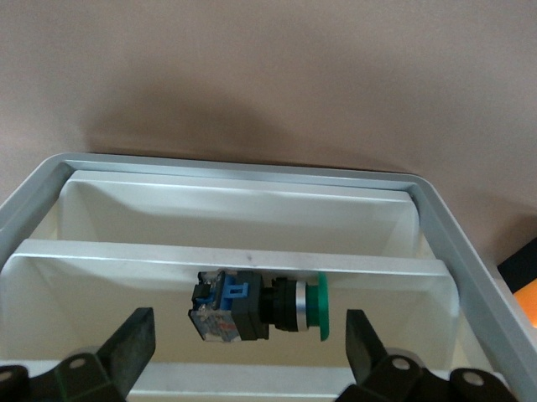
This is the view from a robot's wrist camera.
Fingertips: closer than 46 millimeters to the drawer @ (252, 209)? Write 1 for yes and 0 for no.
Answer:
0
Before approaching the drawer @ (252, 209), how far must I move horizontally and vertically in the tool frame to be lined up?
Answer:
It's 0.004 meters left and 0.051 meters up.
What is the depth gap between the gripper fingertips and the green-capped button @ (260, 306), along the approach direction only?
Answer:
Still 0.021 meters.
